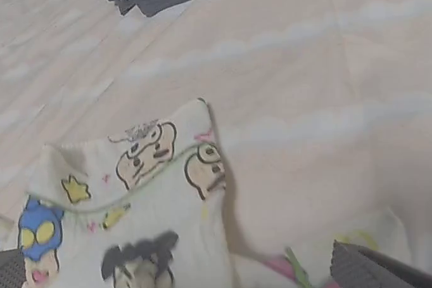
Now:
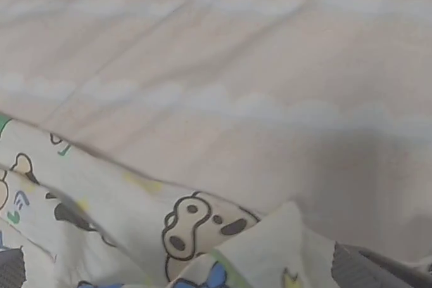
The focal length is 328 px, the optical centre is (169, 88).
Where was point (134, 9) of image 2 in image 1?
[23, 117]
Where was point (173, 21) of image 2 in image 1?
[42, 119]
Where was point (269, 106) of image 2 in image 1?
[85, 160]
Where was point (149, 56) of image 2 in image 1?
[28, 146]
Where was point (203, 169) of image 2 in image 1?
hidden
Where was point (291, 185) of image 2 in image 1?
[92, 207]
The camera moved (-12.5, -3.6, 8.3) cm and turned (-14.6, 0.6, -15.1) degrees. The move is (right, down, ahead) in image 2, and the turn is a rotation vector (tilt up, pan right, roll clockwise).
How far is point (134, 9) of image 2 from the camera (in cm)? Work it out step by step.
Same point in image 1: (23, 117)
Lens distortion: too large to triangulate
Estimated depth ≈ 23.9 cm
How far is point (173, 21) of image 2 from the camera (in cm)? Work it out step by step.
Same point in image 1: (42, 119)
Lens distortion: too large to triangulate
Estimated depth ≈ 21.8 cm
